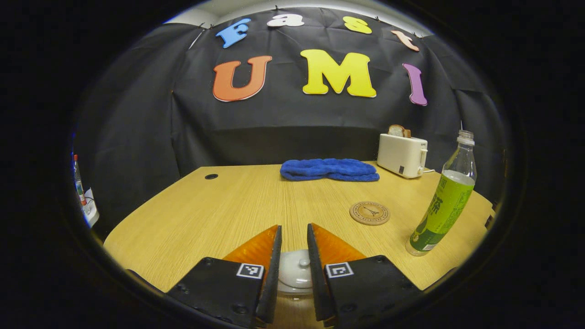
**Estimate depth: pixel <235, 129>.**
588 millimeters

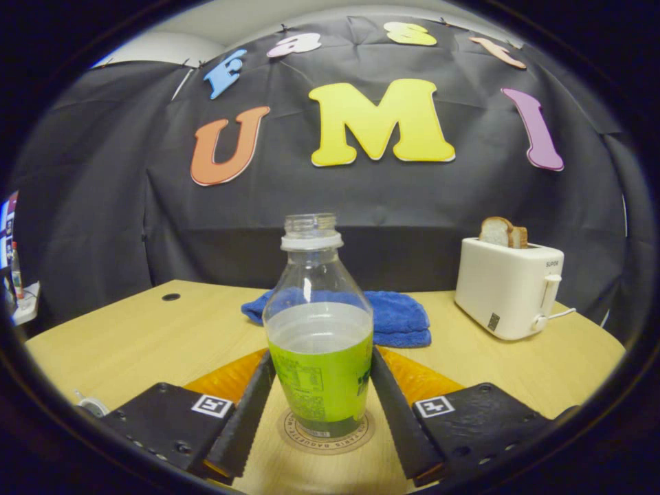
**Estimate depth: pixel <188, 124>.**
605 millimeters

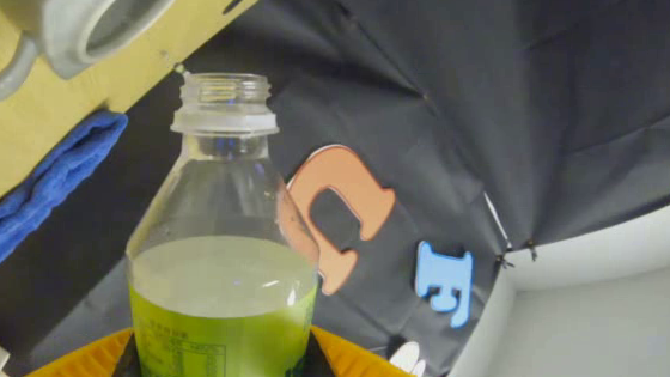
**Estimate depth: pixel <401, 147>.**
975 millimeters

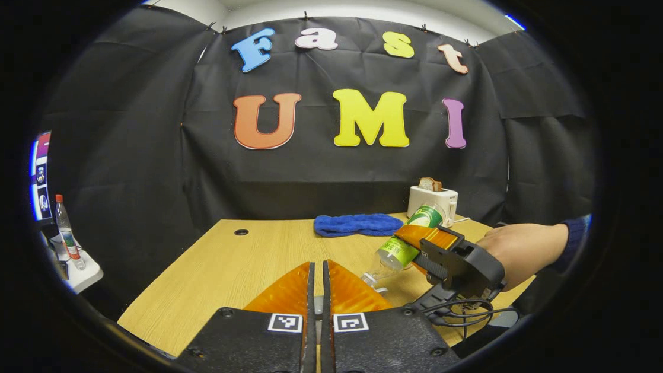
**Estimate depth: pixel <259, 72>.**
720 millimeters

